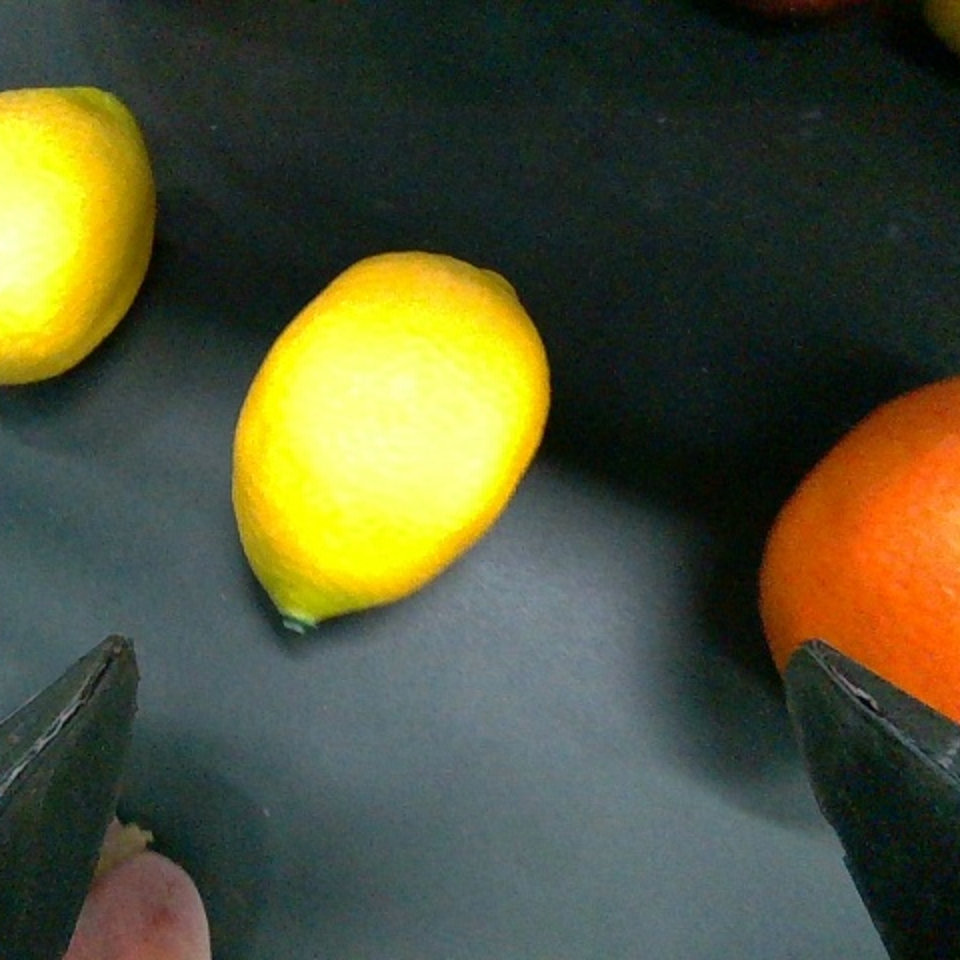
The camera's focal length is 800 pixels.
What left-right and up-down translation of the end effector aligns it with the lemon, leaving depth alone? Answer in a sentence.
Lining the jaws up with the lemon requires a translation of 0.8 centimeters left and 0.4 centimeters up.

How far forward of the tool tip is the orange, along the tool axis? Answer in a sentence.
The gripper's remaining advance to be level with the orange is 3.6 centimeters.

How much more must the gripper move forward for its fingers to be level with the lemon? Answer in a sentence.
The approach depth from the fingertips to the lemon is about 6.1 centimeters.

